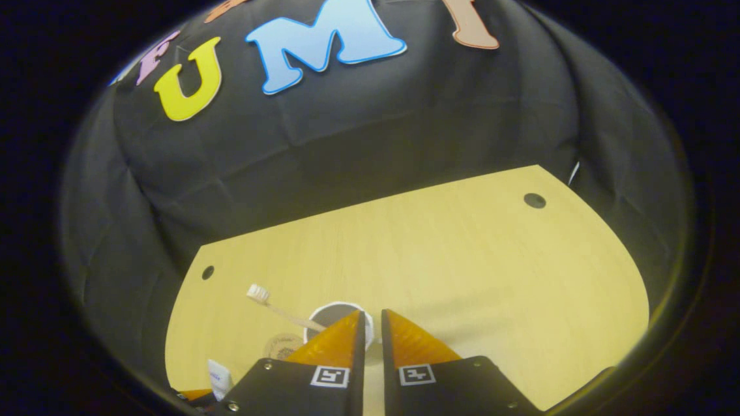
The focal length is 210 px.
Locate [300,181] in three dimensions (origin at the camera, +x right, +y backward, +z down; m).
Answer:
(-0.185, -0.554, -0.085)

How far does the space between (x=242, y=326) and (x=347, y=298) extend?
221 mm

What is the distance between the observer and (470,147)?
49.6 cm

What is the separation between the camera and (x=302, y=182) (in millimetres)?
556

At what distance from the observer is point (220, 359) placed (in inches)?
8.85

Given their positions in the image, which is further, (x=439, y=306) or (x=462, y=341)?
(x=439, y=306)

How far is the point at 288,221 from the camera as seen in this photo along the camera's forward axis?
62.9 cm

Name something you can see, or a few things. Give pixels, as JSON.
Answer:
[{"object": "toothpaste tube", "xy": [219, 377]}, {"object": "coaster", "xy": [284, 344]}, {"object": "toothbrush", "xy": [278, 308]}, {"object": "cup", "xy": [332, 312]}]

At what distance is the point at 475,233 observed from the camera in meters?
0.354

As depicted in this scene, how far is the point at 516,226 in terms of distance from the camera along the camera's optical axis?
1.097 feet

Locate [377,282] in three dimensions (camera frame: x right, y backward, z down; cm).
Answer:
(1.3, -32.5, 13.4)

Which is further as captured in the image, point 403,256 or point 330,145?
point 330,145

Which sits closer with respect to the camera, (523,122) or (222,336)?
(222,336)

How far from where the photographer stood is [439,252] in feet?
1.119

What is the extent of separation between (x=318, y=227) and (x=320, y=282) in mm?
182

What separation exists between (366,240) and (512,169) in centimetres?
45.6

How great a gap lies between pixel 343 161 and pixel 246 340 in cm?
49.2

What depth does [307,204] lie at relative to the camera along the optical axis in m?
0.596
